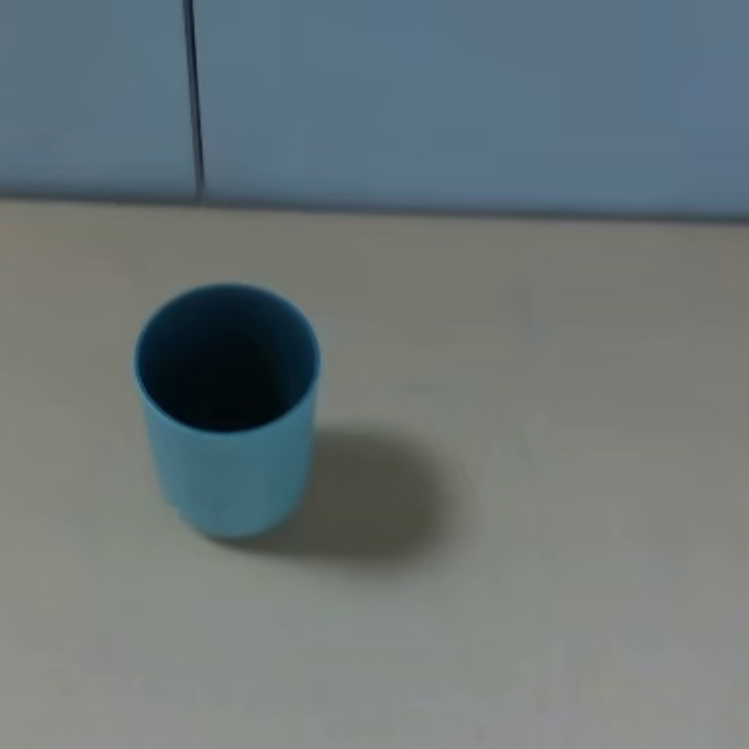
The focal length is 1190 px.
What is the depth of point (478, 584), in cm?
52.6
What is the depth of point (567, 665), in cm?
51.0
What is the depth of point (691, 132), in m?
0.573
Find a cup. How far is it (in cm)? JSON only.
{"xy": [229, 358], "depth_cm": 50.8}
